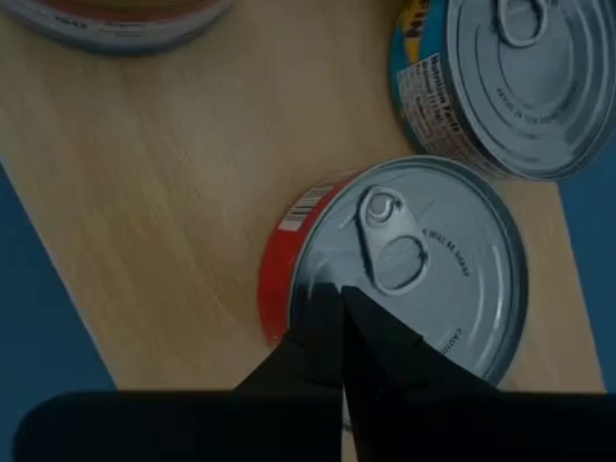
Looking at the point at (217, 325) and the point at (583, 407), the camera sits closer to the point at (583, 407).
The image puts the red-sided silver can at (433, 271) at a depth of 0.130 m.
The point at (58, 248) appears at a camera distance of 0.116 m.
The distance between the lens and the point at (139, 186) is 0.121 m.
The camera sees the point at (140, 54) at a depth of 0.120 m.
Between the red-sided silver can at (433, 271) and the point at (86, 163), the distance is 0.107 m.
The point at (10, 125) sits 0.110 m from the camera.
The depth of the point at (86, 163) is 0.116 m.
